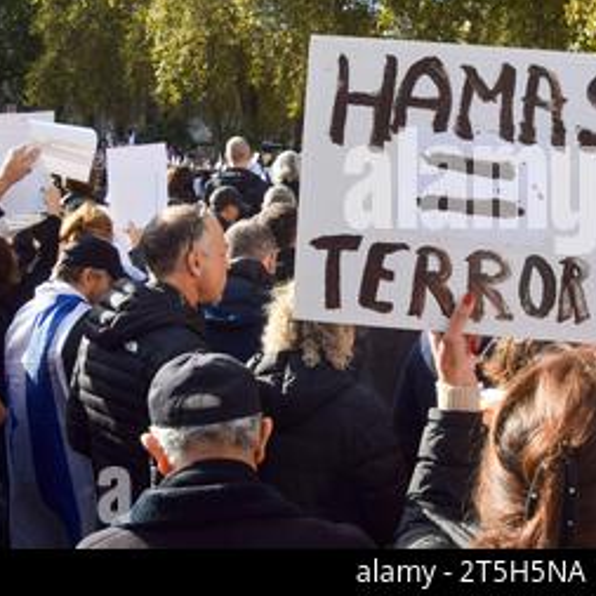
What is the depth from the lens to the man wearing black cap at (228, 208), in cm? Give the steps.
Edges: (215, 188), (238, 221)
Real span parallel to the image plane ≈ 24.5 cm
Span in the image = √((238 - 215)² + (221 - 188)²) = 40 px
Focal length ≈ 1250 px
Depth = focal length × real span / span in the image = 1250 × 24.5 / 40 = 765.6 cm
